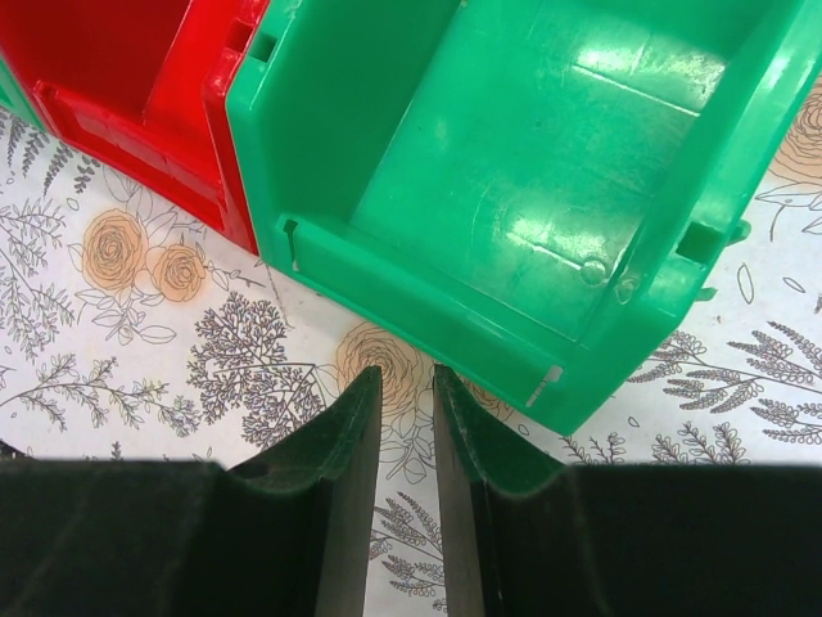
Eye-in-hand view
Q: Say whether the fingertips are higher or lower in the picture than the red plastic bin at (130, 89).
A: lower
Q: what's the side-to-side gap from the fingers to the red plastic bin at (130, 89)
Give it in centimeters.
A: 12.4 cm left
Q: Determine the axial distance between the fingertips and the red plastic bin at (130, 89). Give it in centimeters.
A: 13.7 cm
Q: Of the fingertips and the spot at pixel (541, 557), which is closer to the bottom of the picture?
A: the spot at pixel (541, 557)
